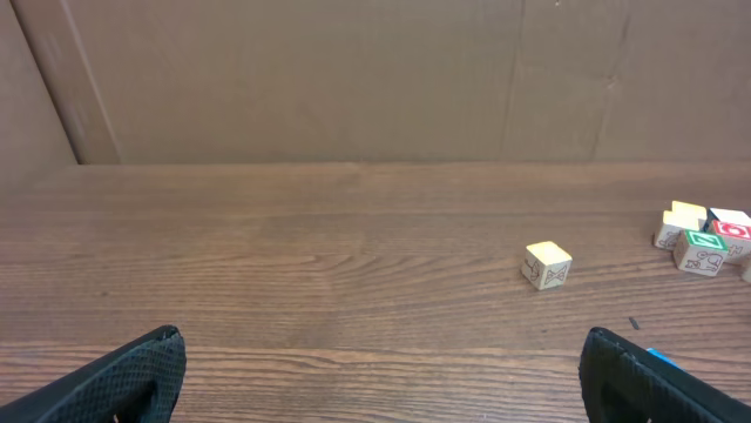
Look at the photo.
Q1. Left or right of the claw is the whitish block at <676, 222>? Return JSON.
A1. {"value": "right"}

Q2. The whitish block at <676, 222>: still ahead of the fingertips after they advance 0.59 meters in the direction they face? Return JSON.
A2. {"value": false}

